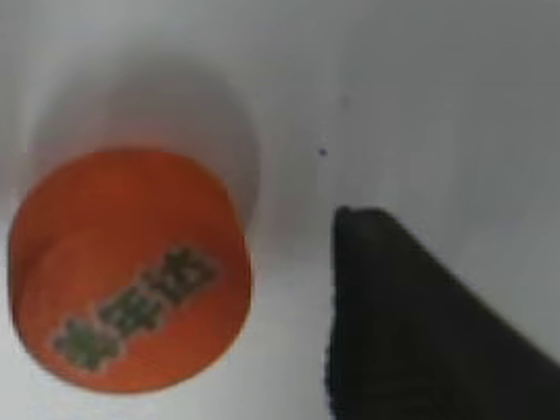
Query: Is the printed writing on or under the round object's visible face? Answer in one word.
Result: On
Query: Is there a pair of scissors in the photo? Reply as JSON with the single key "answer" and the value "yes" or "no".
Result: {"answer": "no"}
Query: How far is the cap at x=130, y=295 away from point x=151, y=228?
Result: About 0.3 inches.
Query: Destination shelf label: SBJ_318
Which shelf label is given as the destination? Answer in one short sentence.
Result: The destination shelf label is SBJ_318.
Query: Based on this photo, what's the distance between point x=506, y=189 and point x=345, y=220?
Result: Around 1.0 inches, point to point.
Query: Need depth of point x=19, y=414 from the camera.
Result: Its depth is about 5.8 inches.
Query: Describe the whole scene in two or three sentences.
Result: A round orange object with greenish, Chinese-looking characters on it sits at the left on a pale, whitish surface. A dark, blurry shape, likely a gripper finger, reaches in from the lower right.
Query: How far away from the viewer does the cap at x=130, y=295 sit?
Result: Around 4.5 inches.
